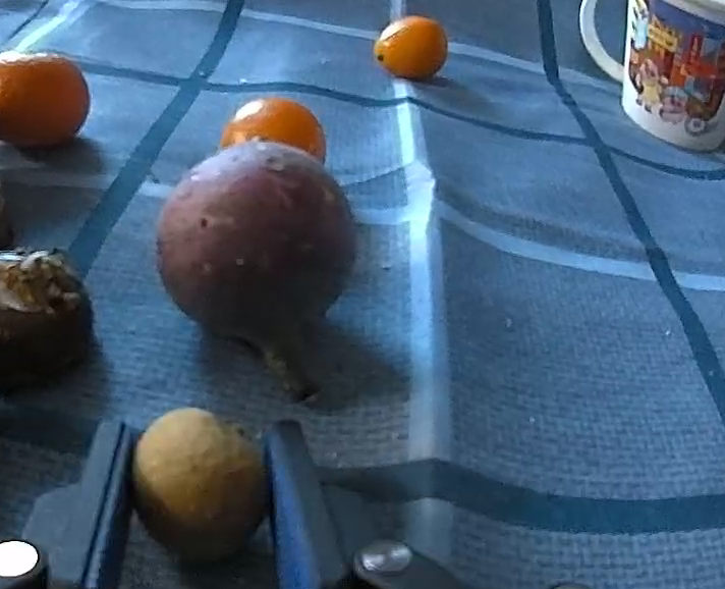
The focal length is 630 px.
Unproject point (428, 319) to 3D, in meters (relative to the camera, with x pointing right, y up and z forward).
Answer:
(0.018, -0.007, 0.171)

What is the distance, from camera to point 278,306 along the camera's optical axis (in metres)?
0.14

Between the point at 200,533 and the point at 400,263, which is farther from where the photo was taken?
the point at 400,263

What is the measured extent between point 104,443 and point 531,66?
14.18 inches

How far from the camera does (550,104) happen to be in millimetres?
335

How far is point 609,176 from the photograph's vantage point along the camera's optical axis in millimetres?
276

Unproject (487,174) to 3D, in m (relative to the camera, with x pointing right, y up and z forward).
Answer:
(0.053, 0.048, 0.250)

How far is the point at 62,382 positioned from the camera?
0.14 m

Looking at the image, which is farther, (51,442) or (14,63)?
(14,63)

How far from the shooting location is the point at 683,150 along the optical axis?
1.078 ft

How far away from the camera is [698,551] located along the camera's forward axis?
131 millimetres

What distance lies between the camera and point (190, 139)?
0.24m

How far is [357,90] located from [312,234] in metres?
0.18

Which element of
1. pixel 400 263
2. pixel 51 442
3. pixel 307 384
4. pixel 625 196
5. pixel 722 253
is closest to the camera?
pixel 51 442

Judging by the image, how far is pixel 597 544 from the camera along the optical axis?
130 mm

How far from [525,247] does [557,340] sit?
0.150 feet

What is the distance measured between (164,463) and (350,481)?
4.5cm

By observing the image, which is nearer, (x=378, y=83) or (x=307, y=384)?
(x=307, y=384)

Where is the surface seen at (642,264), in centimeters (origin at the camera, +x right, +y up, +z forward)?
(11.0, 1.1, 22.4)

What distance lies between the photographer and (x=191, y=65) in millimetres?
300

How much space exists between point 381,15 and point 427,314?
0.896 feet

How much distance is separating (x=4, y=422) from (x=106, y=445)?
43 mm

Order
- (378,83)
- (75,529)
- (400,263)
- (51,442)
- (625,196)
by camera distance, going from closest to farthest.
(75,529), (51,442), (400,263), (625,196), (378,83)
